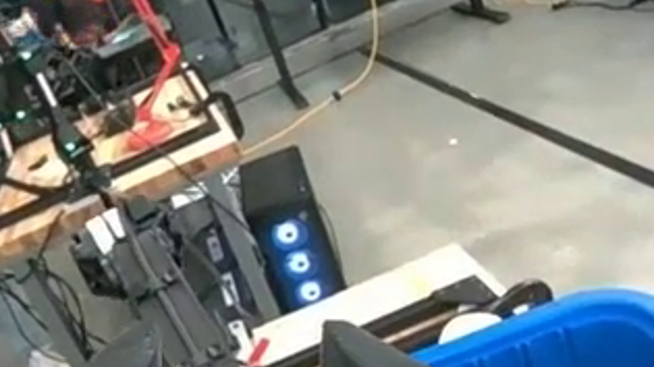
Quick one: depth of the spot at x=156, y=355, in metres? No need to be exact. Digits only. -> 0.1
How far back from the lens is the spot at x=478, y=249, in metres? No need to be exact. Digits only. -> 2.5
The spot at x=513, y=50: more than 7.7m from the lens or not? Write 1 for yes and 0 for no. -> 0
